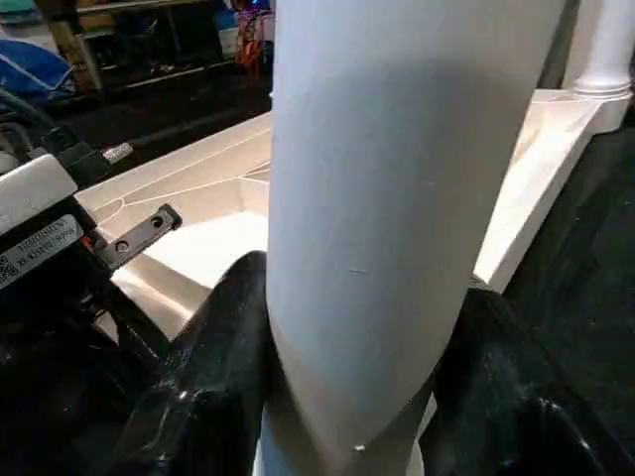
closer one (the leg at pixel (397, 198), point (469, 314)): The leg at pixel (397, 198)
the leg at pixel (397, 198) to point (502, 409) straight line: 4 centimetres
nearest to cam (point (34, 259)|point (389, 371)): Point (389, 371)
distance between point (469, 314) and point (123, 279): 28 centimetres
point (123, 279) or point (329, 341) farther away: Point (123, 279)
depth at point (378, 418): 7 centimetres
